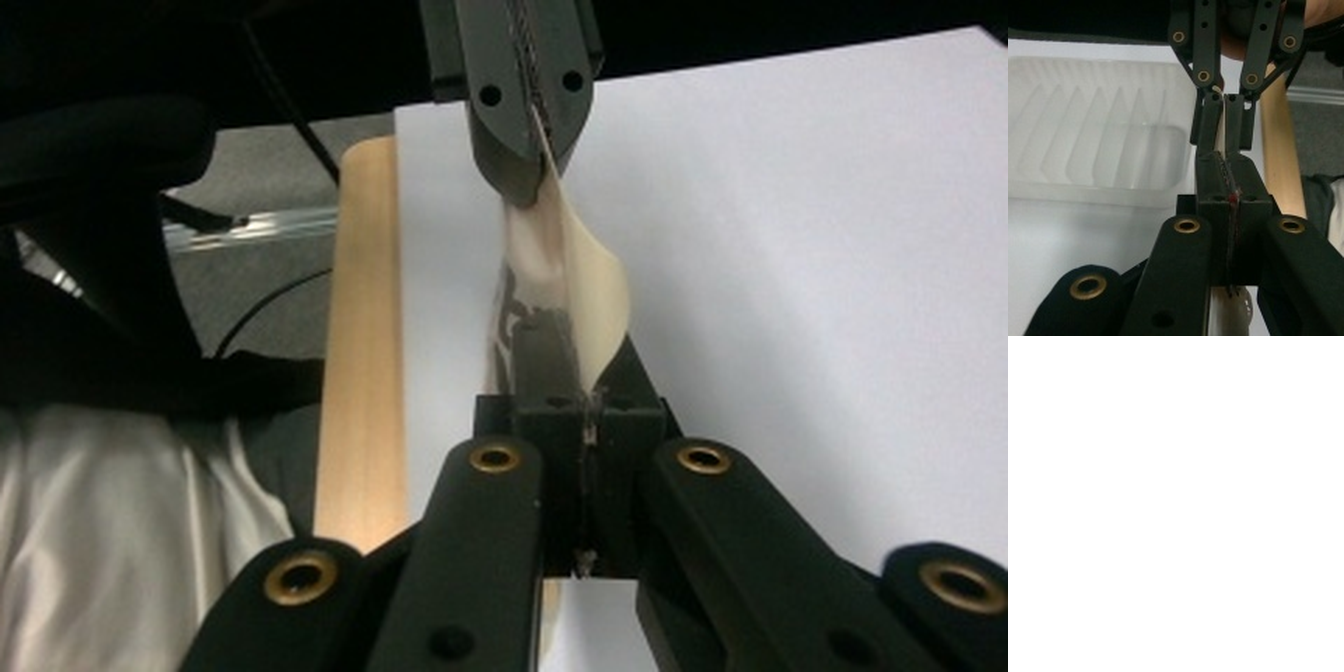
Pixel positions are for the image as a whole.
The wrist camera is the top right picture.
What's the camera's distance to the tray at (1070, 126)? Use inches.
14 inches
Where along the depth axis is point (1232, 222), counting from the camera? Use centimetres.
8 centimetres
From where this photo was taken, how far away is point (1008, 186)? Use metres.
0.32 metres
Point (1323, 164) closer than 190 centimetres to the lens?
yes
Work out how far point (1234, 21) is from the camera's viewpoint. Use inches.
7 inches
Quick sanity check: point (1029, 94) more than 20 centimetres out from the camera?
yes
